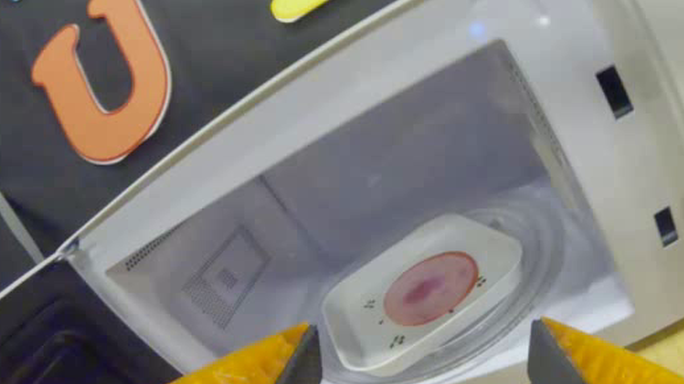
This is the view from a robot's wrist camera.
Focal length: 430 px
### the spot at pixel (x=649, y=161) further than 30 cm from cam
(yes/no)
no

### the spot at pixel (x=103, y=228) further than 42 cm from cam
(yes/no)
no

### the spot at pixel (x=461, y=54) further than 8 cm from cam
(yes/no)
yes

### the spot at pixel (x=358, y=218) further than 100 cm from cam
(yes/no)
no

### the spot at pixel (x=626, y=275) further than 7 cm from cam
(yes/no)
yes

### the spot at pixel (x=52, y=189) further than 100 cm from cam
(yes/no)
no

